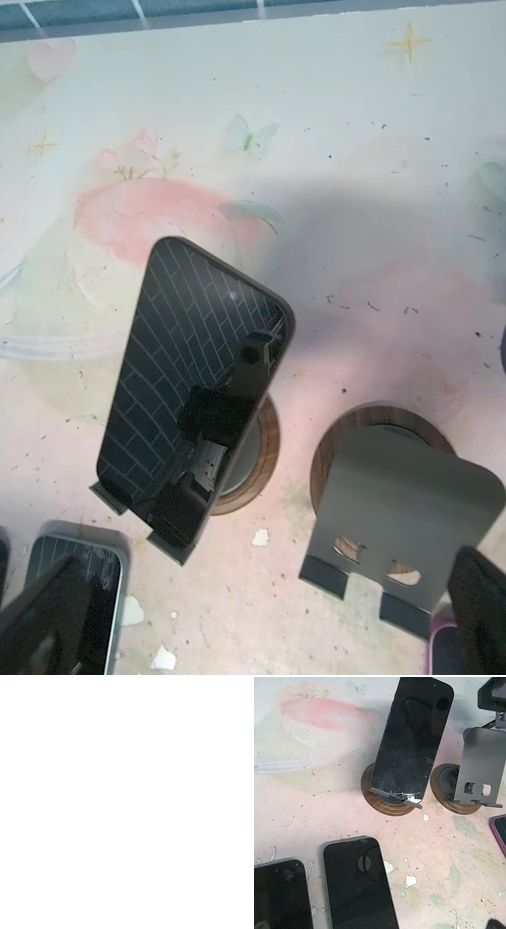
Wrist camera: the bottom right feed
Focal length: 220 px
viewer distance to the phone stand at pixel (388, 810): 31.0 centimetres.
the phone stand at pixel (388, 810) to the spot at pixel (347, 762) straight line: 9.9 centimetres.
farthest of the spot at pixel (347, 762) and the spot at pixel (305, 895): The spot at pixel (347, 762).
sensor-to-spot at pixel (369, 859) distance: 26.8 centimetres.
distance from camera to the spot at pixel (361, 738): 37.8 centimetres.
